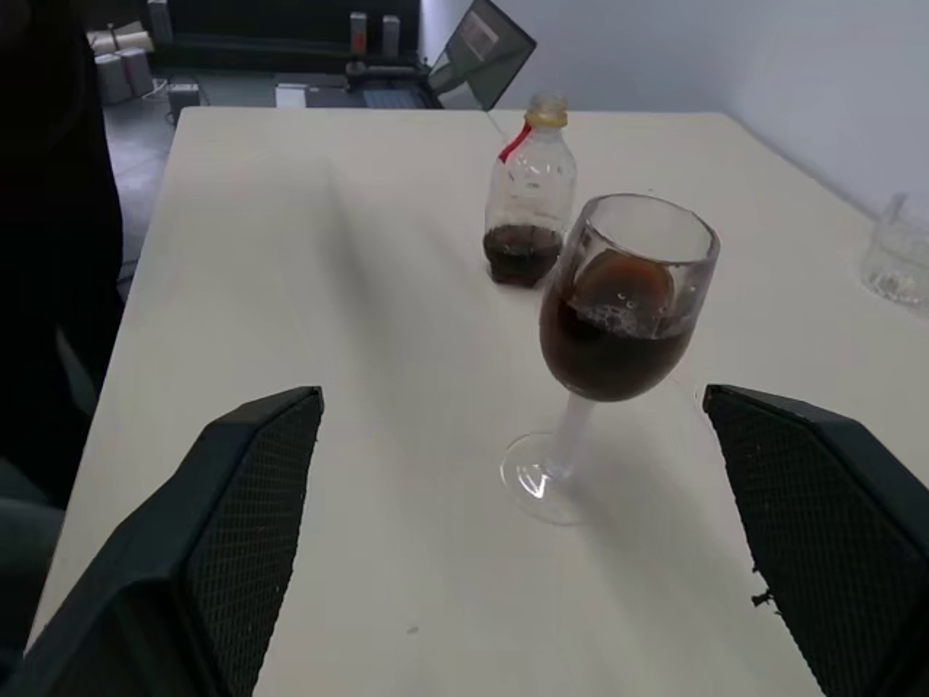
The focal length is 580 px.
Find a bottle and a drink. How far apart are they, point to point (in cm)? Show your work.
Bottle: pixel (533, 177), depth ≈ 43.8 cm
Drink: pixel (520, 253), depth ≈ 47.0 cm
Gap in the image plane ≈ 5.3 cm
Depth gap = 47.0 − 43.8 = 3.2 cm
Total distance = √(gap in the image plane² + depth gap²) = √(5.3² + 3.2²) = 6.2 cm
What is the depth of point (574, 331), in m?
0.26
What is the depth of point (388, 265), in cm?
49.7
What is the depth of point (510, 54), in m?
0.91
